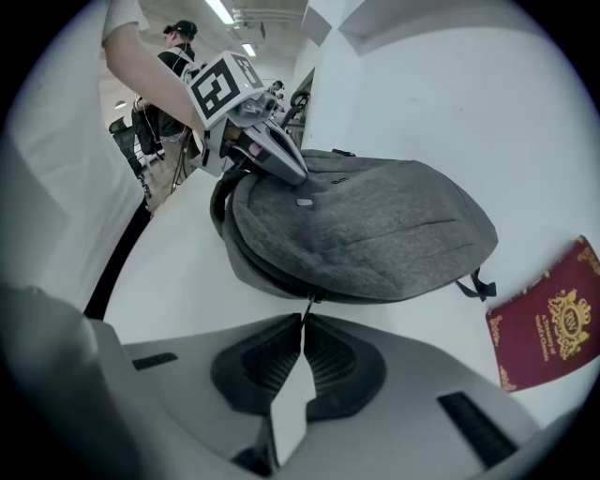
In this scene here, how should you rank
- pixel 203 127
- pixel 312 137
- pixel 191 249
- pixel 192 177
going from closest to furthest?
1. pixel 203 127
2. pixel 191 249
3. pixel 192 177
4. pixel 312 137

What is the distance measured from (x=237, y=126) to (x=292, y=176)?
0.298 ft

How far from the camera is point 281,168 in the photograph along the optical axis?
16.8 cm

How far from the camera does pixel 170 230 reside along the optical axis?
17.5cm

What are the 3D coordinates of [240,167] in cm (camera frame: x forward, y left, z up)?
(18.9, 9.2, 11.3)

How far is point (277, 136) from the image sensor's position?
0.18 meters

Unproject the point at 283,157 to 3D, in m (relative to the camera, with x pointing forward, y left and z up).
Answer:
(0.162, 0.023, 0.106)

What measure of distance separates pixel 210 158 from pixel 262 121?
9.3 cm

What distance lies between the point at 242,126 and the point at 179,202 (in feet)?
0.63

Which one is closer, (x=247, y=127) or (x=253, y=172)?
(x=247, y=127)

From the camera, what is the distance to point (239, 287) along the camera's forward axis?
0.506 feet

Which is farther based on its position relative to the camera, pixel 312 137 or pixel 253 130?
pixel 312 137

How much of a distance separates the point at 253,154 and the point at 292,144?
0.275ft

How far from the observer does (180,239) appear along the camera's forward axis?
0.565 feet

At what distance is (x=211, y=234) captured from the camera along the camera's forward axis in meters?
0.19

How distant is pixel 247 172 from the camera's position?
0.19 meters

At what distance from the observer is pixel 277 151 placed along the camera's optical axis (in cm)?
15.7
